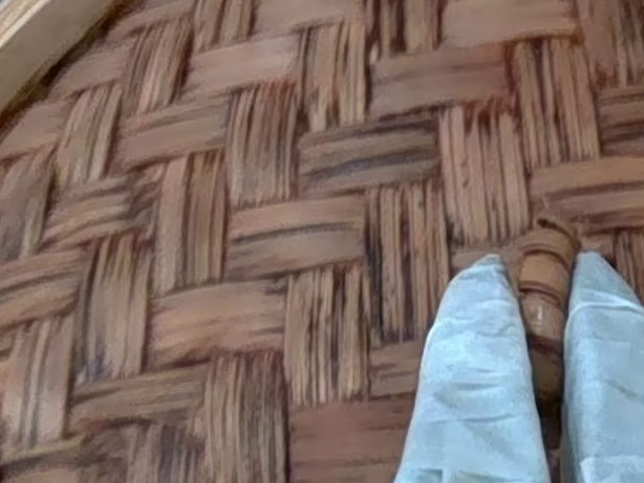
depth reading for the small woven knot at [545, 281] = 0.13 m
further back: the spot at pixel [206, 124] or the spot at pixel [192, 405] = The spot at pixel [206, 124]
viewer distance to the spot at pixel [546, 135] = 0.18 m
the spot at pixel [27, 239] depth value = 0.20 m
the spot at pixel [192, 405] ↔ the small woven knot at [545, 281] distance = 0.07 m
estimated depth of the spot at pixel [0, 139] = 0.22 m
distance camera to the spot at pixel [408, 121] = 0.19 m
